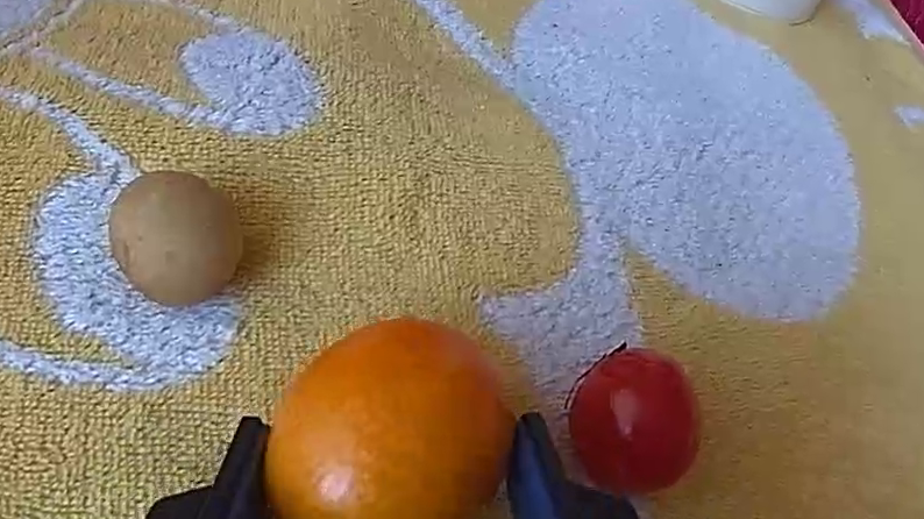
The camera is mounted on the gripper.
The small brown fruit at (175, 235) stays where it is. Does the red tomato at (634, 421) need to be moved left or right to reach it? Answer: Left
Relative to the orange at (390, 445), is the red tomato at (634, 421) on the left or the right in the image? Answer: Right
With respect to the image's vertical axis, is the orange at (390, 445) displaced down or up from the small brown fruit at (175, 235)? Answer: Down
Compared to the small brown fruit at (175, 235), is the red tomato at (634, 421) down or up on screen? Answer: Down
